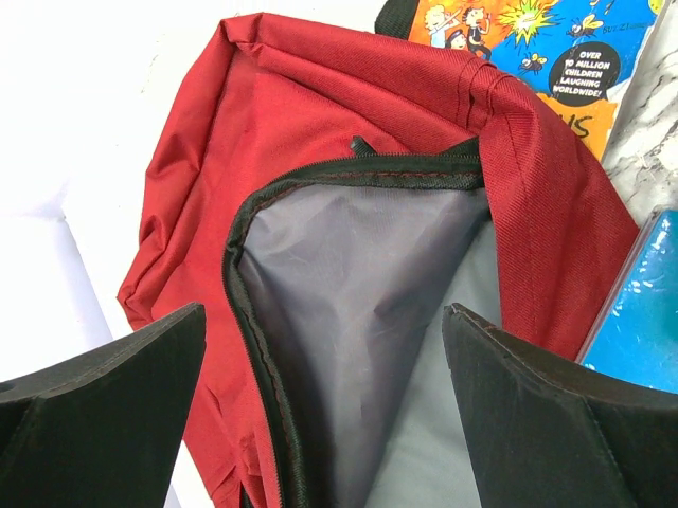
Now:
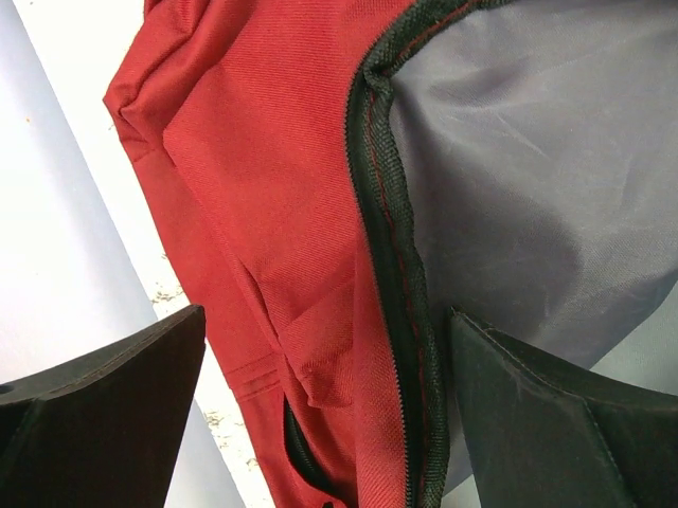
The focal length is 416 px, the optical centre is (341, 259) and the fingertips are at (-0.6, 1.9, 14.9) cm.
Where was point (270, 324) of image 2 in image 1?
[226, 426]
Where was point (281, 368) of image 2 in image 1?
[237, 462]
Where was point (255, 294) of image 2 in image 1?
[216, 406]
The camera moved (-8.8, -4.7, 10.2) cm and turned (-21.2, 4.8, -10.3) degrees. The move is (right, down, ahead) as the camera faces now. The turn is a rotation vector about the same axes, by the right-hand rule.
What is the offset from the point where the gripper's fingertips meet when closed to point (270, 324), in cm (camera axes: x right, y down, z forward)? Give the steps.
Match in image 1: (226, 426)
Lens distortion: small
Corrected for the turn = (226, 426) rotated by (21.2, -4.8, 10.3) degrees = (182, 242)
Shift in x = 182 − 270 = -88 px
Pixels from centre = 182 − 341 = -159 px
Depth = (focal length × move right − pixels from centre × move ahead) / shift = (416 × (-8.8) − (-159) × 10.2) / (-88) = (-3660.8 − (-1621.8)) / (-88) = -2039 / (-88) = 23.2 cm
Right of the camera = (x − centre x) × depth / focal length = (270 − 341) × 23.2 / 416 = -4.0 cm
Down from the camera = (y − centre y) × depth / focal length = (324 − 259) × 23.2 / 416 = 3.6 cm
From the fingertips = (right, down, depth) − fingertips = (-4.0, 3.6, 23.2) − (-0.6, 1.9, 14.9) = (-3.4, 1.7, 8.3) cm
Between the fingers? no
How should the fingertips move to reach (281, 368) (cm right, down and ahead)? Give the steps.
Match in image 1: (237, 462)
Lens distortion: small
Corrected for the turn = (237, 462) rotated by (21.2, -4.8, 10.3) degrees = (191, 275)
Shift in y = 275 − 368 = -93 px
Pixels from centre = 275 − 259 = 16 px
Depth = (focal length × move down − pixels from centre × move ahead) / shift = (416 × (-4.7) − 16 × 10.2) / (-93) = (-1955.2 − 163.2) / (-93) = -2118.4 / (-93) = 22.8 cm
Right of the camera = (x − centre x) × depth / focal length = (281 − 341) × 22.8 / 416 = -3.3 cm
Down from the camera = (y − centre y) × depth / focal length = (368 − 259) × 22.8 / 416 = 6.0 cm
From the fingertips = (right, down, depth) − fingertips = (-3.3, 6.0, 22.8) − (-0.6, 1.9, 14.9) = (-2.7, 4.1, 7.9) cm
Between the fingers? no
